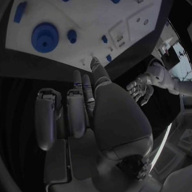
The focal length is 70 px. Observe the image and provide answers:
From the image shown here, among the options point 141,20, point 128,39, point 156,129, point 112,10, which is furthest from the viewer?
point 156,129

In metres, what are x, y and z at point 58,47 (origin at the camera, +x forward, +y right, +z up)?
(0.147, -0.101, 0.097)

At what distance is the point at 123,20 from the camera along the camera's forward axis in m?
0.14

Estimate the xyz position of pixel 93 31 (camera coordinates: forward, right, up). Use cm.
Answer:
(15.0, -1.1, 13.5)

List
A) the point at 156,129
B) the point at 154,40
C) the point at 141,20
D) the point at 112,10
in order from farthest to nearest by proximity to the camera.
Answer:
the point at 156,129
the point at 154,40
the point at 141,20
the point at 112,10

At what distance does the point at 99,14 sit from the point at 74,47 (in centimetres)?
10.0

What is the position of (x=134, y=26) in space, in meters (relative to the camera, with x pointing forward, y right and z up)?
(0.163, 0.128, 0.188)

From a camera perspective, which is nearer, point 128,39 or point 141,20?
point 141,20

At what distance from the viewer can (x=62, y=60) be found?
0.19m

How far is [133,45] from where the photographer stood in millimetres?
282

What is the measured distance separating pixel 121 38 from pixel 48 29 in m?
0.22

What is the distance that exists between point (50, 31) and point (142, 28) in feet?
1.00

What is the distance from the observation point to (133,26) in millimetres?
159

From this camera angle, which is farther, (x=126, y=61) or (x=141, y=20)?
(x=126, y=61)

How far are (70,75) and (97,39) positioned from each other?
0.17 metres

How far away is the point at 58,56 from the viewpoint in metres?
0.17

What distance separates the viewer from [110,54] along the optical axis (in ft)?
0.93

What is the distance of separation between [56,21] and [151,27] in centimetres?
35.5

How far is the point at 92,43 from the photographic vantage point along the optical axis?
189 mm

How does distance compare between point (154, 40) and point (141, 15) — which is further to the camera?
point (154, 40)

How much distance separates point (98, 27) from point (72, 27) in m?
0.07

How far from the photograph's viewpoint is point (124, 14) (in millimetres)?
125

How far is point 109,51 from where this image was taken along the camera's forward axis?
0.842 ft
